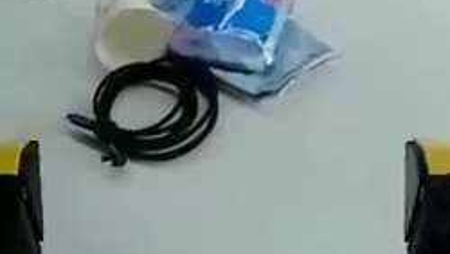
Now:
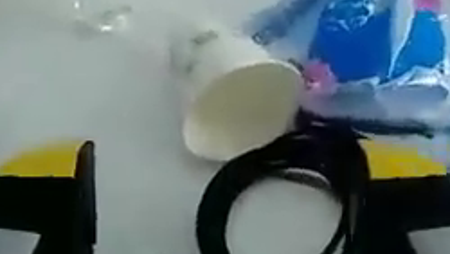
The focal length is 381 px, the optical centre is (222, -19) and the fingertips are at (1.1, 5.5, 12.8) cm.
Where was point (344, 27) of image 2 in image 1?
[207, 4]
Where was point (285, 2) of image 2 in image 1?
out of view
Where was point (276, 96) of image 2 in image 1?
[154, 33]
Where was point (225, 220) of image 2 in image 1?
[112, 102]
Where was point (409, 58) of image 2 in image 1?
[237, 21]
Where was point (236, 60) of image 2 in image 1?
[133, 4]
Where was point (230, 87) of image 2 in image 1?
[126, 21]
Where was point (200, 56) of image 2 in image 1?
[113, 3]
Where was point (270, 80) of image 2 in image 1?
[152, 21]
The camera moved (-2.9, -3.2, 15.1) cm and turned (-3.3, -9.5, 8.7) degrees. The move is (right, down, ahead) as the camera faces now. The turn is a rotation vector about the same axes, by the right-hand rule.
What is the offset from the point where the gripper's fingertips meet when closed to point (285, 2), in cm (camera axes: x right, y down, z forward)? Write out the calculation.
Match in image 1: out of view, so can't triangulate
Estimated depth ≈ 31.2 cm
Right of the camera = (x - centre x) * depth / focal length = (285 - 222) * 31.2 / 381 = 5.2 cm
Down from the camera = (y - centre y) * depth / focal length = (2 - (-19)) * 31.2 / 381 = 1.7 cm
Offset = (right, down, depth) - fingertips = (5.2, 1.7, 31.2) - (1.1, 5.5, 12.8) = (4.1, -3.8, 18.4) cm
Would closing now pinch that exact spot? no
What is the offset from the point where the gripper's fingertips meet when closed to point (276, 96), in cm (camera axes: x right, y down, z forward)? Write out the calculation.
Match in image 1: (154, 33)
Lens distortion: small
With the camera's turn undone = (154, 33) rotated by (3.3, 9.5, -8.7) degrees = (225, 15)
Shift in y = 15 - 96 = -81 px
Pixels from centre = 15 - (-19) = 34 px
Depth = (focal length * move down - pixels from centre * move ahead) / shift = (381 * (-3.2) - 34 * 15.1) / (-81) = (-1219.2 - 513.4) / (-81) = -1732.6 / (-81) = 21.4 cm
Right of the camera ≈ 3.2 cm
Down from the camera ≈ 6.7 cm
Offset = (right, down, depth) - fingertips = (3.2, 6.7, 21.4) - (1.1, 5.5, 12.8) = (2.1, 1.2, 8.6) cm
Would closing now pinch that exact spot? no
